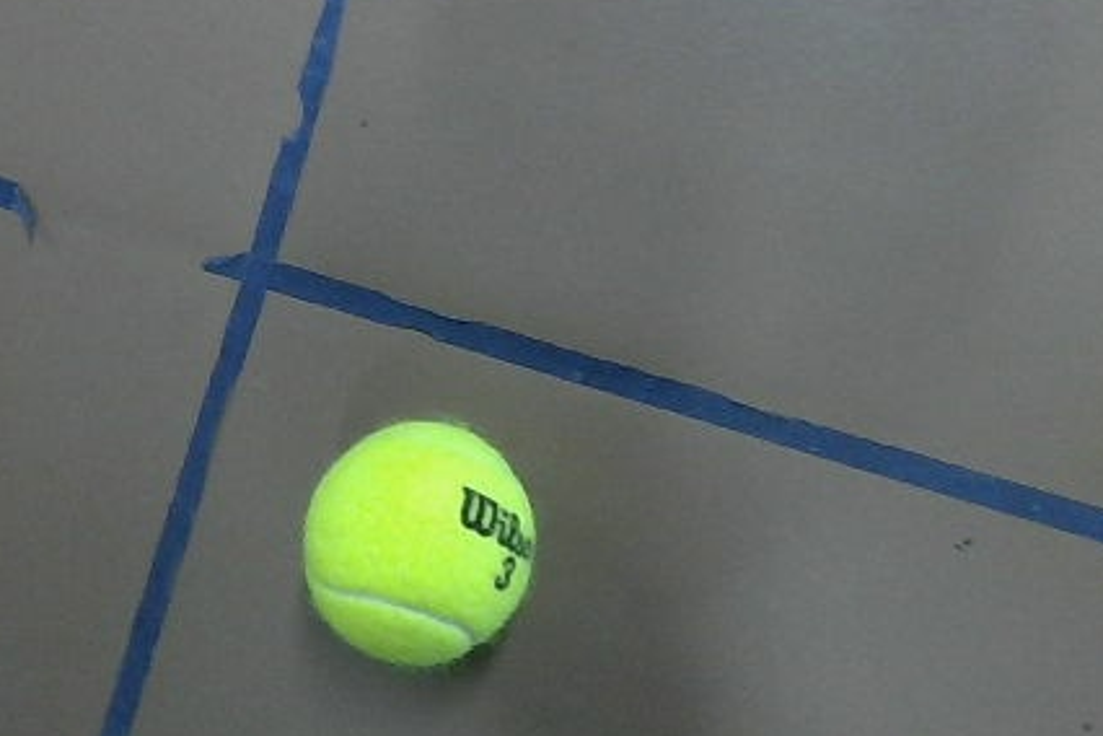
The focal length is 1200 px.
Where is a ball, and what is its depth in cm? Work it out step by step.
Pixel: (420, 514)
Opposite edges: (419, 421), (419, 667)
Apparent size = 667 − 421 = 246 px
True size ≈ 6.9 cm
Distance from the camera = focal length × true size / apparent size = 1200 × 6.9 / 246 = 33.7 cm
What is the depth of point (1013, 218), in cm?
38.0
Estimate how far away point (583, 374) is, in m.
0.390
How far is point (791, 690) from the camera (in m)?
0.377
